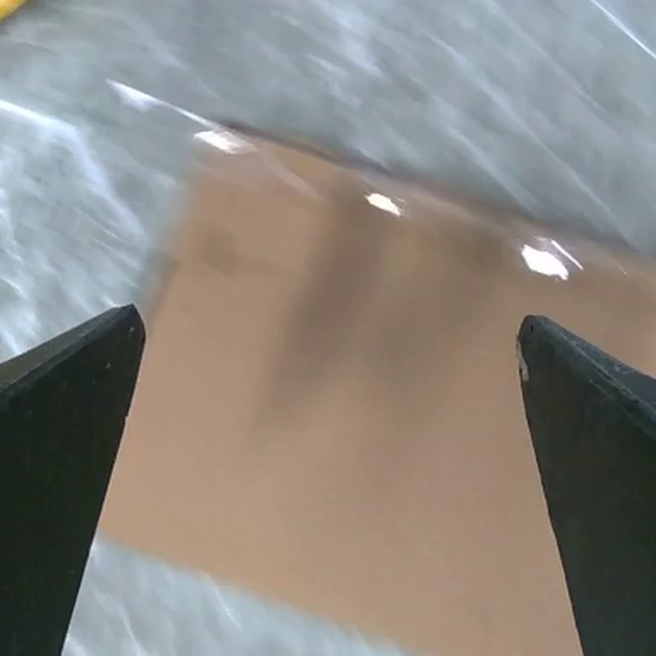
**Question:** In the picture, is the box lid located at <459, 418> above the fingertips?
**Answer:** No.

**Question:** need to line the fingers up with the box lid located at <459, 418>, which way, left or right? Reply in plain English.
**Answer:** For alignment with the box lid located at <459, 418>, the direction of travel is right.

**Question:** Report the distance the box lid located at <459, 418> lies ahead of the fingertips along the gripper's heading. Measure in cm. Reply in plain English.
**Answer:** The approach depth from the fingertips to the box lid located at <459, 418> is about 4.0 cm.

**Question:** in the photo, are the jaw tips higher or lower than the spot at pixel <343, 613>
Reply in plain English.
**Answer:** In the photo, the jaw tips appear higher than the spot at pixel <343, 613>.

